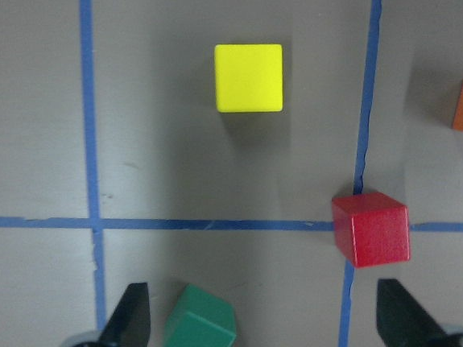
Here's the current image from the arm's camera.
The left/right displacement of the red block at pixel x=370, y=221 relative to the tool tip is 111 millimeters to the right.
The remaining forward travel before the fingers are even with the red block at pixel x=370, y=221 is 168 millimeters.
